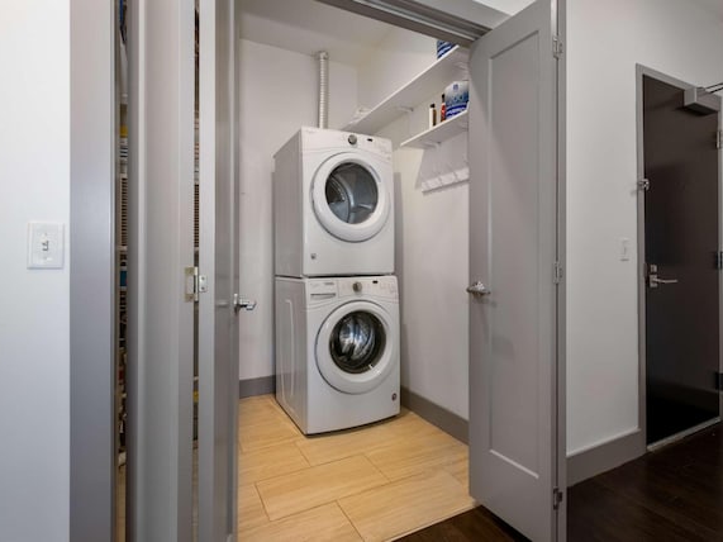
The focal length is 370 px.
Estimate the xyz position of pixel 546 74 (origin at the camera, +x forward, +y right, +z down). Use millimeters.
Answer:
(1206, 617, -656)

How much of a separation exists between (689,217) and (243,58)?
323 cm

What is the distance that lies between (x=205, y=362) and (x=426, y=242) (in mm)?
1786

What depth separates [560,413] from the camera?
48.1 inches

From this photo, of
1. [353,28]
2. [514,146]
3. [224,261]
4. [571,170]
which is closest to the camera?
[224,261]

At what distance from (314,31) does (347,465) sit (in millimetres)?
2847

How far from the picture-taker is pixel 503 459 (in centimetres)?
140

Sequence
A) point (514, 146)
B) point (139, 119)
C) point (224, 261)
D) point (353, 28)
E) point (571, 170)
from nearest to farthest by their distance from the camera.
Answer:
point (139, 119), point (224, 261), point (514, 146), point (571, 170), point (353, 28)

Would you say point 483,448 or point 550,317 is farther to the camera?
point 483,448

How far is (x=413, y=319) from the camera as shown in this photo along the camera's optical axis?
255 cm

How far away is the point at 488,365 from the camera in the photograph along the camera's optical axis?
147 cm

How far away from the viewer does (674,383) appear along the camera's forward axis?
2098 millimetres

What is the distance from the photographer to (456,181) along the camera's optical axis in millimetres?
2111

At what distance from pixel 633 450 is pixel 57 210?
256 centimetres

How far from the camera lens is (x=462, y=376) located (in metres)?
2.07

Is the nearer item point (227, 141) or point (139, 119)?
point (139, 119)

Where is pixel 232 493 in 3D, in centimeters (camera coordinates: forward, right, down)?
(118, -41, 71)

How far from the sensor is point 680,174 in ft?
6.99

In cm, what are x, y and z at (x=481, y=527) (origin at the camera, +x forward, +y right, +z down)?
(141, 47, 100)

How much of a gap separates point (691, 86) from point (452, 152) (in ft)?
4.96

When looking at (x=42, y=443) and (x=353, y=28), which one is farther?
(x=353, y=28)

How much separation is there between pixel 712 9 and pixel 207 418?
11.5 ft

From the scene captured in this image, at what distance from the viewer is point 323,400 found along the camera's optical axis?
2151 millimetres
